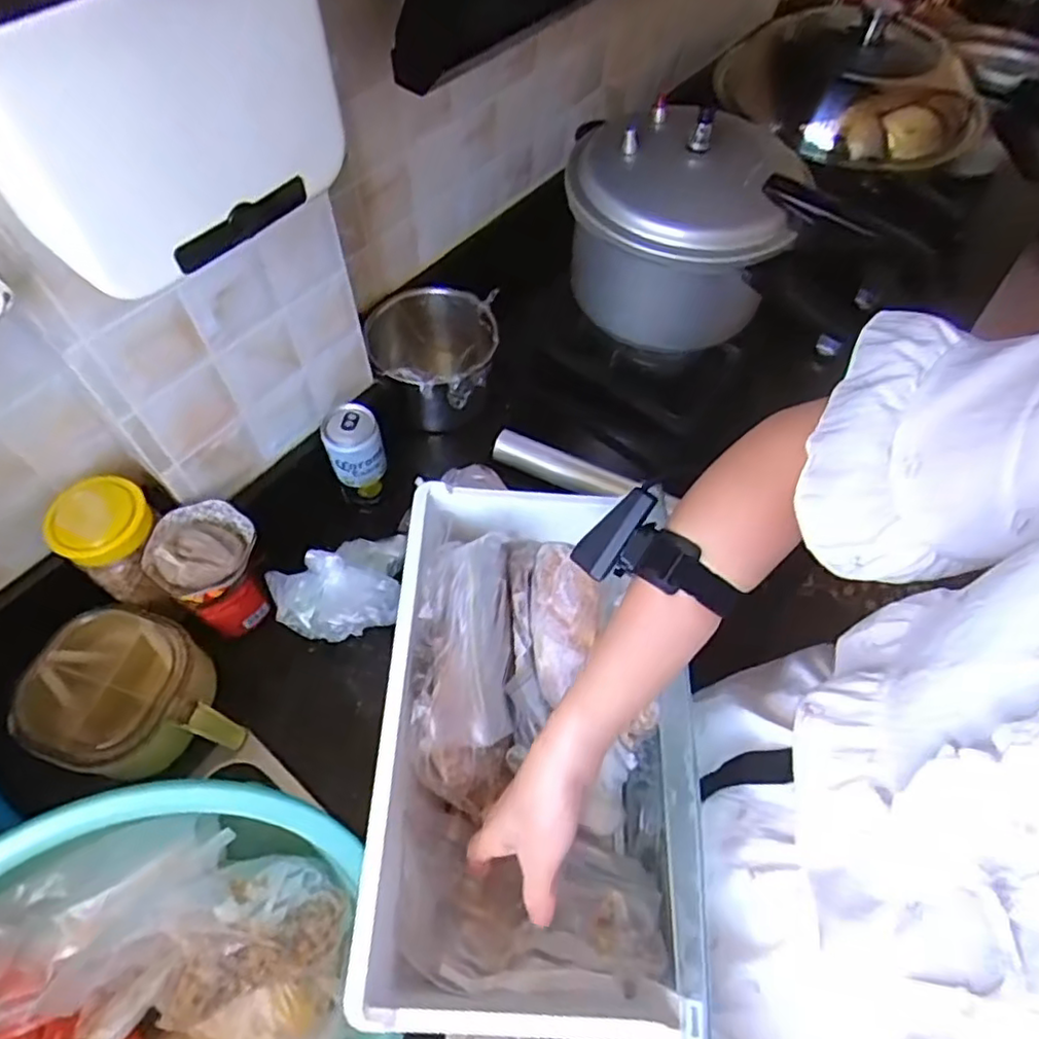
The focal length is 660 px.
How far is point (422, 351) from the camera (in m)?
0.768
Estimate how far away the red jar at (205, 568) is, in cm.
64.9
